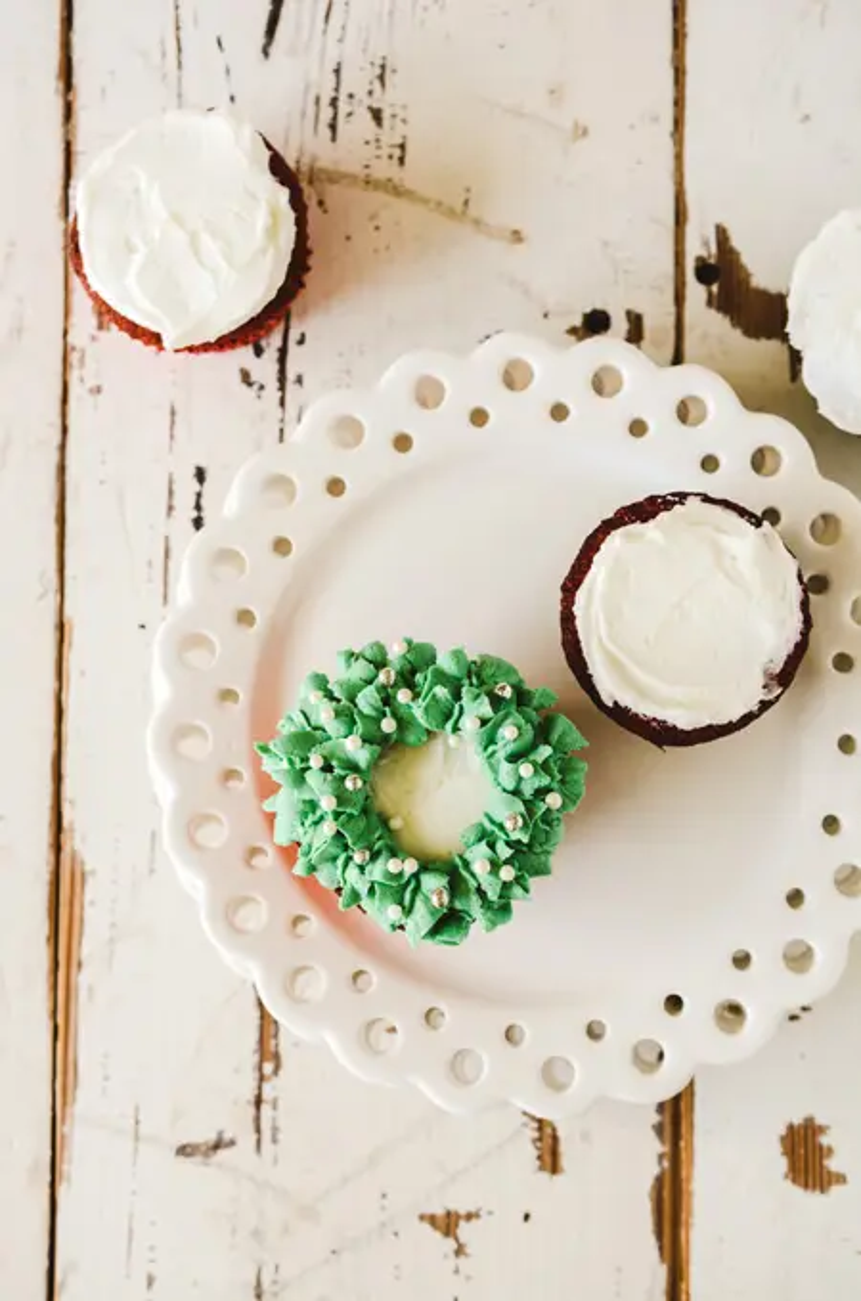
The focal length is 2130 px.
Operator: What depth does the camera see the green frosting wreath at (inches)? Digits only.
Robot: 21.7
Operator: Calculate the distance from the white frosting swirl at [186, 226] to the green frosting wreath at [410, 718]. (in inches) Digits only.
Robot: 6.1
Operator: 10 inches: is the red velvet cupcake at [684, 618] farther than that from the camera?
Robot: Yes.
